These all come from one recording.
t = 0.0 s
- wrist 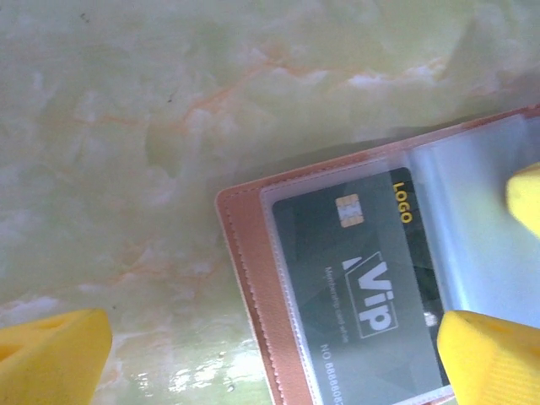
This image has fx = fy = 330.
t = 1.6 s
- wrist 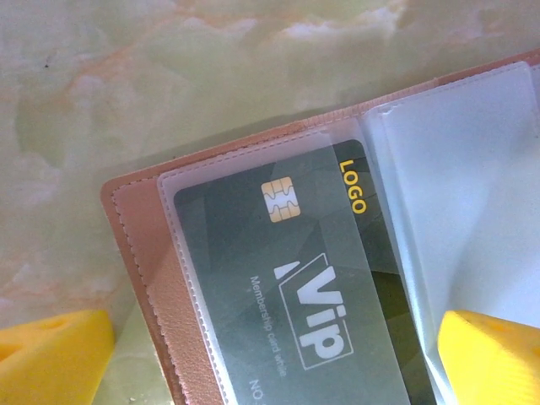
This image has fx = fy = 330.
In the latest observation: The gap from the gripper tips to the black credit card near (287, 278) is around 0.011 m.
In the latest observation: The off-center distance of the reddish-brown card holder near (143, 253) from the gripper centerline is 0.036 m to the left.
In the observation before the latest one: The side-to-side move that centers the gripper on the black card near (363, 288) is 0.033 m to the right.
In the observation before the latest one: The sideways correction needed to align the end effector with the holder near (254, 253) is 0.007 m to the left.
